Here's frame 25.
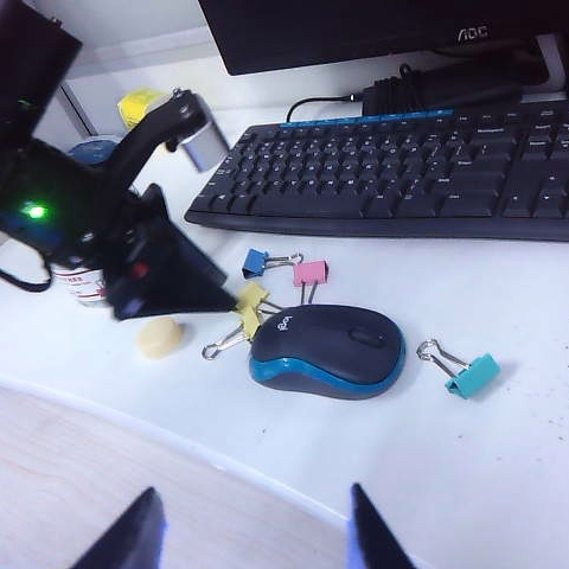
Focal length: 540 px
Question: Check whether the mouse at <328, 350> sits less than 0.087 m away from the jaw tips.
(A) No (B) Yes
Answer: A

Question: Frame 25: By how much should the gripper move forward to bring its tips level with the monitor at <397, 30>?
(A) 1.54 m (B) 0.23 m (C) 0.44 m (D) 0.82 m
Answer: C

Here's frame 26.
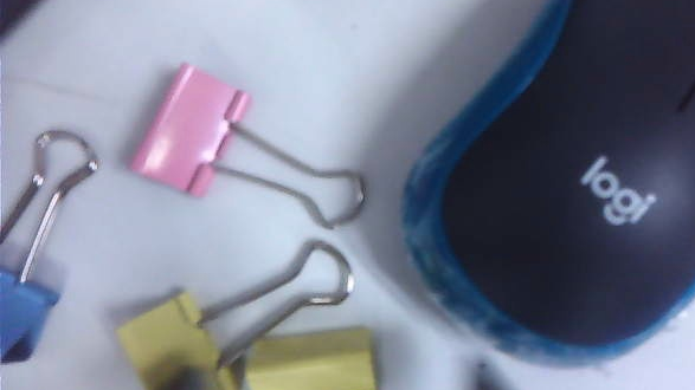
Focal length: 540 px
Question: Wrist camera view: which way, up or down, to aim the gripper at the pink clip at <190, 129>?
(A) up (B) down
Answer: A

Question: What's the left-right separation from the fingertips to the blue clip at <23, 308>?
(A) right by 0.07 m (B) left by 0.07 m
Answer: B

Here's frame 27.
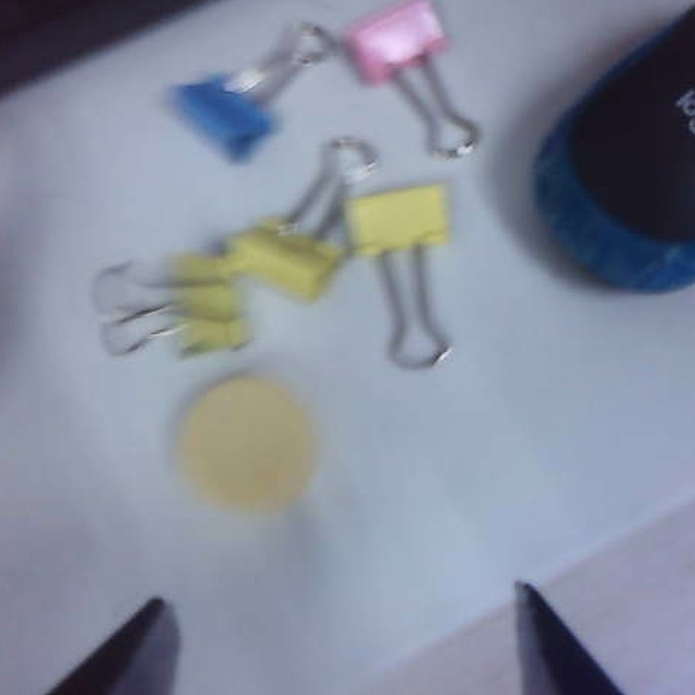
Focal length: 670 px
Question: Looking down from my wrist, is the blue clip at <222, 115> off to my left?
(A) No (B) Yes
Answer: B

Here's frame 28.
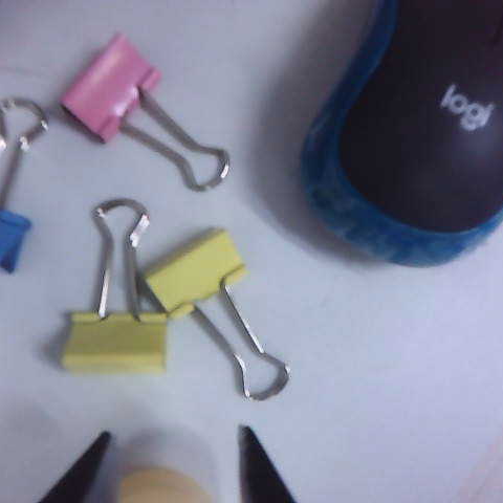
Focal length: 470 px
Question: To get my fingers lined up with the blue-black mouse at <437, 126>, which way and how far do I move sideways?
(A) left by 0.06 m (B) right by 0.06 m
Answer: B

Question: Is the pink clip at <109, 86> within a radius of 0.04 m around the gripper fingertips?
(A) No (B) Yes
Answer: A

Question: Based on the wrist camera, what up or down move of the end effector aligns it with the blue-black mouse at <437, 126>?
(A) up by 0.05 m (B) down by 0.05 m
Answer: A

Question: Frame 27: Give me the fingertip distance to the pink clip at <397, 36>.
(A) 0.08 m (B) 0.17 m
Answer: B

